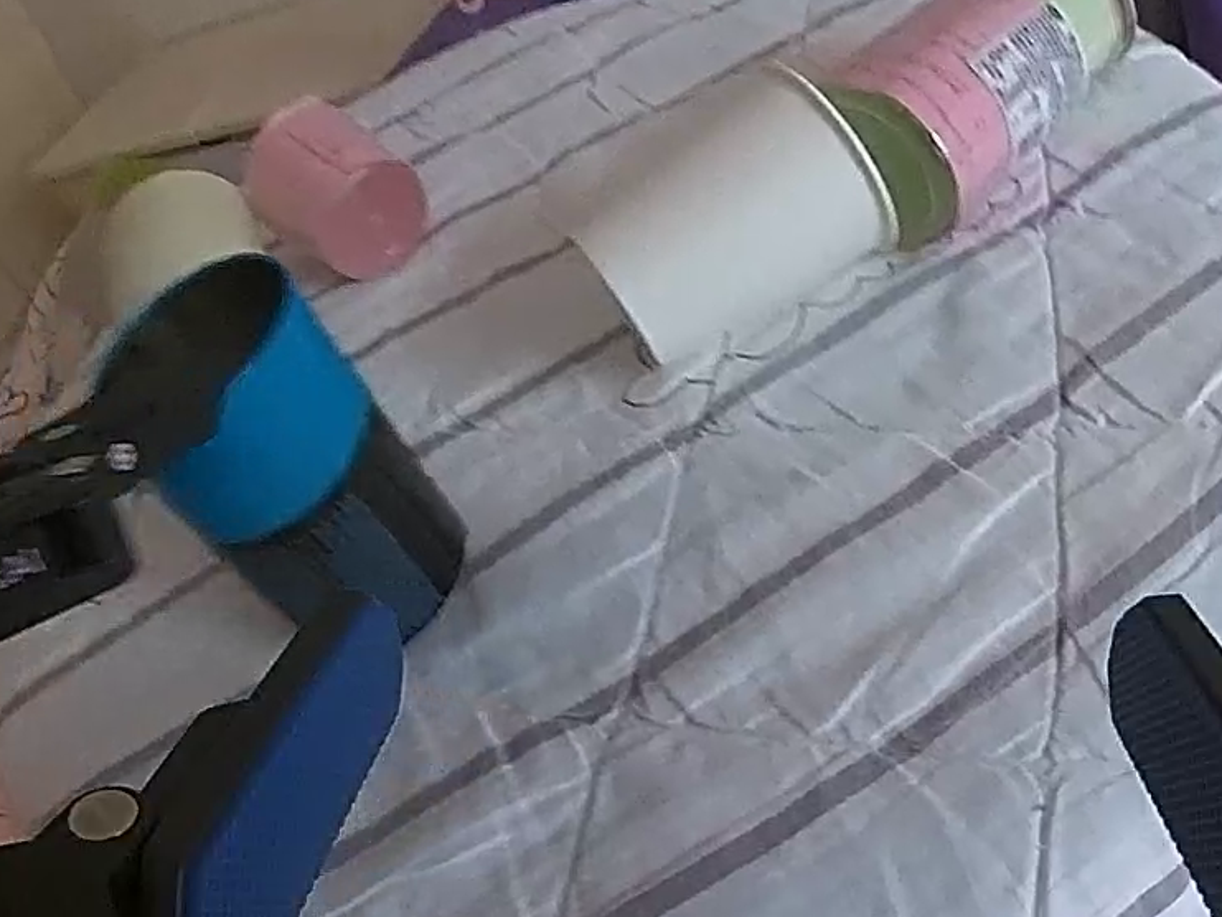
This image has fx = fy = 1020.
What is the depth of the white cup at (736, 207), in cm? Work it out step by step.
Real size ≈ 8.7 cm
Opposite edges: (607, 287), (853, 136)
Apparent size = sqrt((853 - 607)^2 + (287 - 136)^2) = 289 px
Distance from the camera = focal length * real size / apparent size = 1020 * 8.7 / 289 = 30.7 cm
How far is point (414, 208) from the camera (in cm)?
42.0
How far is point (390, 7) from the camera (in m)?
1.423
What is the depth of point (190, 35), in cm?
166.9
